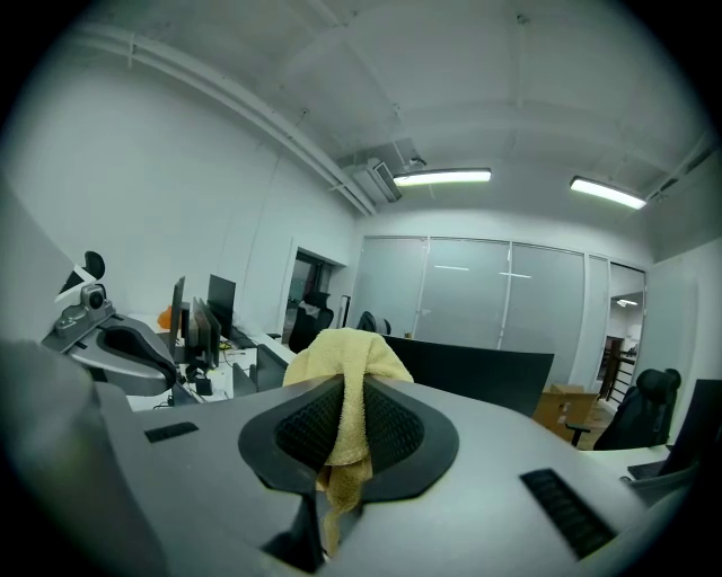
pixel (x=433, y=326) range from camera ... 2.33 metres
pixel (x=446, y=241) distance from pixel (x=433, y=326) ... 1.27 metres
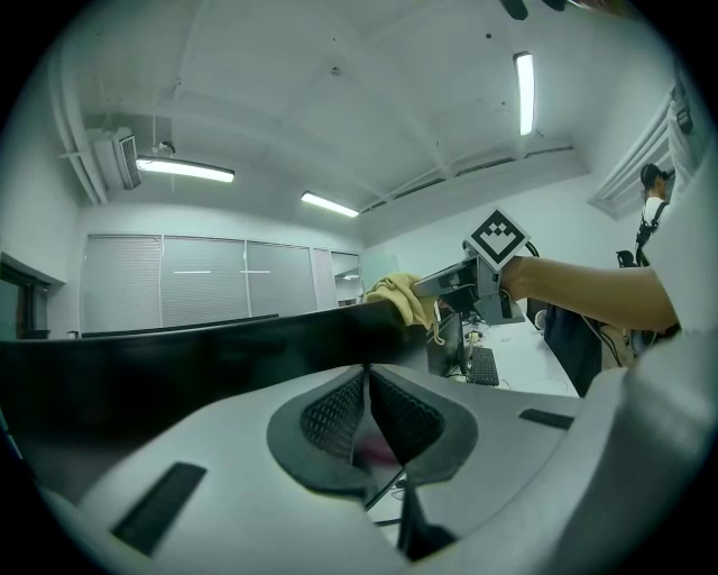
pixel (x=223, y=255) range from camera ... 2.02 metres
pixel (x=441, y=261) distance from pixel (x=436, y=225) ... 0.77 metres
